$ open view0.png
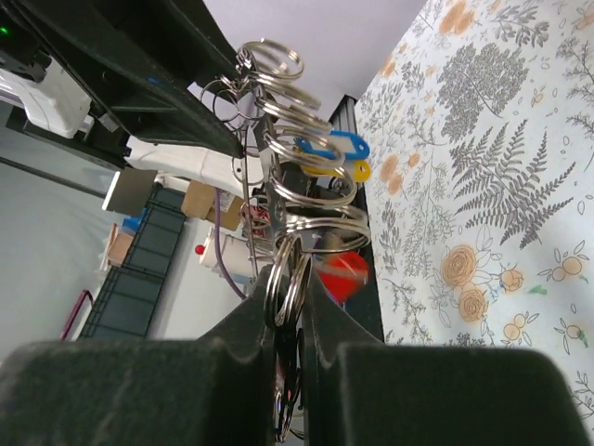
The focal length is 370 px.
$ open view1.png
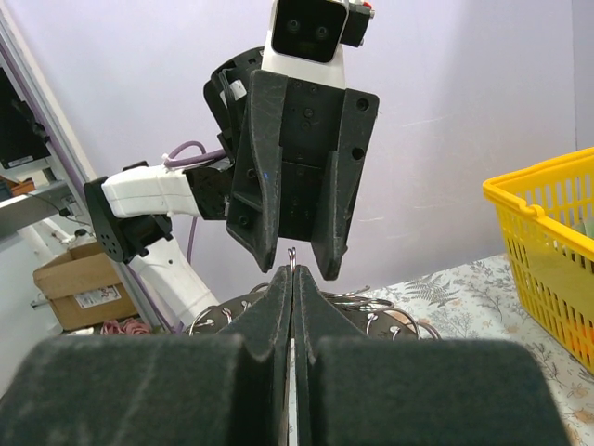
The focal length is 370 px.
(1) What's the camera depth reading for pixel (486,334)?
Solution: 61.5 cm
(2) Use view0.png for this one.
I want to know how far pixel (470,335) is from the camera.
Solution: 29.2 cm
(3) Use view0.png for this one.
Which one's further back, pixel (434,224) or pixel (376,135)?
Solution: pixel (376,135)
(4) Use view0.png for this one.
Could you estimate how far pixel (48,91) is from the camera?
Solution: 35.8 cm
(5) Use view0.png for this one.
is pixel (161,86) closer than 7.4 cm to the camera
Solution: no
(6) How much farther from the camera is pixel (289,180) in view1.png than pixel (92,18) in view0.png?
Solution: 8.3 cm
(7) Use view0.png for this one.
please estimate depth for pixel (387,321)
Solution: 39.4 cm
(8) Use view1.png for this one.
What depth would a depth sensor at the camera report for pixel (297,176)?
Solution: 23.8 cm
